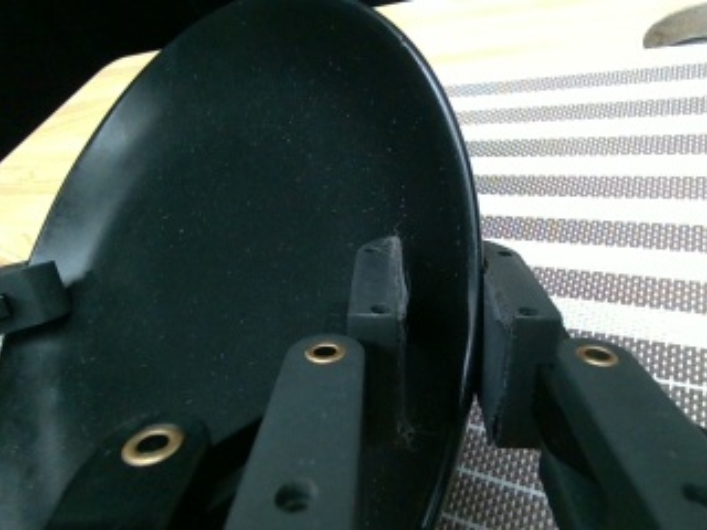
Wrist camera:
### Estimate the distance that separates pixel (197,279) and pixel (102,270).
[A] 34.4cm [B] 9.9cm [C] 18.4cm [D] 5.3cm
[D] 5.3cm

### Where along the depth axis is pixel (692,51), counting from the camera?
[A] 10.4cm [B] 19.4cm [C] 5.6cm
[B] 19.4cm

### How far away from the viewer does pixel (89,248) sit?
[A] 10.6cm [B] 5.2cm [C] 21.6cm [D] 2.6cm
[C] 21.6cm

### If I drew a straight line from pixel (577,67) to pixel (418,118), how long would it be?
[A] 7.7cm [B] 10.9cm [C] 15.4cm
[C] 15.4cm

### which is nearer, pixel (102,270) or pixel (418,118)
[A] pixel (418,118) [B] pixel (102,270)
[A] pixel (418,118)

